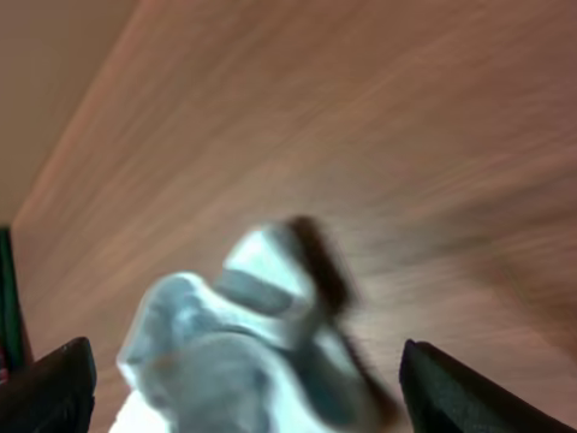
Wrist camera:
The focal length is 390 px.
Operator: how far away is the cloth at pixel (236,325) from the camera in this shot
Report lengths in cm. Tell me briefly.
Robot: Estimated at 16.5cm.
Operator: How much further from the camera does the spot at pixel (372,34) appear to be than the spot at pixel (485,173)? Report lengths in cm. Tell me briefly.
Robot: The gap is 2.4cm.
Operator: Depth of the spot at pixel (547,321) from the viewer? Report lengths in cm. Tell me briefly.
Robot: Close to 11.1cm.
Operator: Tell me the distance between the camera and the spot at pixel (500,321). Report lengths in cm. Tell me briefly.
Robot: Depth: 11.8cm.
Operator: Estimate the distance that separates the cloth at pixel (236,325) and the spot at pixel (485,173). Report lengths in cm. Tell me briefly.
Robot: Roughly 10.9cm in a straight line.
